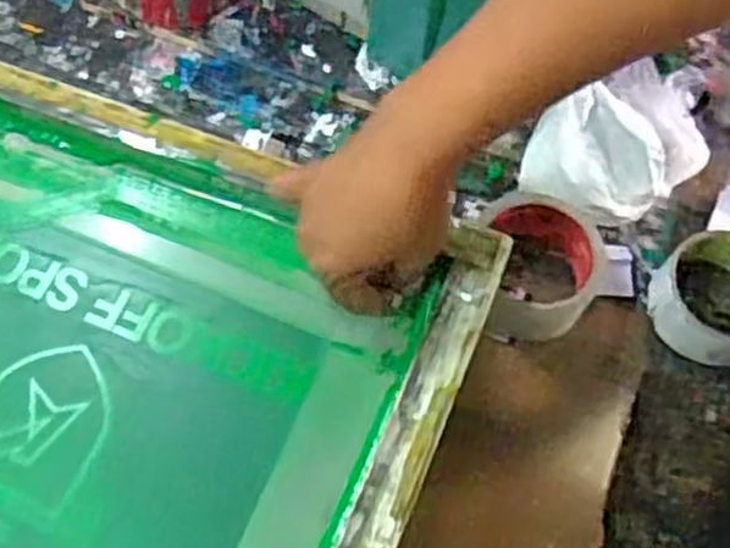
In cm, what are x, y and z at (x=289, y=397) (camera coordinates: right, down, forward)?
(-5.0, 7.9, 57.4)

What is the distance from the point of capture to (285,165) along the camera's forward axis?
588 millimetres

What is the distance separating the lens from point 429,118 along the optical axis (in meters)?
0.434

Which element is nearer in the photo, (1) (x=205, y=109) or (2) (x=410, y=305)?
(2) (x=410, y=305)

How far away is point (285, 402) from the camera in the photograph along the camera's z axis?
57.4 centimetres

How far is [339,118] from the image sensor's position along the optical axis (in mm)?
695

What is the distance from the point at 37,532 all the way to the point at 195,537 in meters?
0.100

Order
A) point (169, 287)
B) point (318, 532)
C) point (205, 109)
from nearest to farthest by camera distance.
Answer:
point (318, 532) < point (169, 287) < point (205, 109)

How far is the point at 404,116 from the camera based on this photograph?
446 millimetres

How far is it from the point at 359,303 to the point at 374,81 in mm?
241

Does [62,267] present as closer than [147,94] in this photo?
Yes

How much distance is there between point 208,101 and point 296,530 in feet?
1.126

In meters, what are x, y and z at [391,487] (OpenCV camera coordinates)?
(0.013, 0.119, 0.504)

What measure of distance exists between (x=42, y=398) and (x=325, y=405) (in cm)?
19.0

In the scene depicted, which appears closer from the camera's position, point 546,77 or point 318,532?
point 546,77

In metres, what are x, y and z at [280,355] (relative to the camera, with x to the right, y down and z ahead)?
(-0.057, 0.053, 0.581)

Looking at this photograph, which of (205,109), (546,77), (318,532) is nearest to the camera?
(546,77)

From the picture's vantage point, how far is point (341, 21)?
0.705 metres

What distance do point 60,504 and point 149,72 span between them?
1.152 feet

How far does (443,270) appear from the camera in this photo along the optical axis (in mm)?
561

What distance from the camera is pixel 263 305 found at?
592 mm

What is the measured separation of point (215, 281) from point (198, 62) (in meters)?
0.215

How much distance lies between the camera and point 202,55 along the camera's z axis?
712 mm
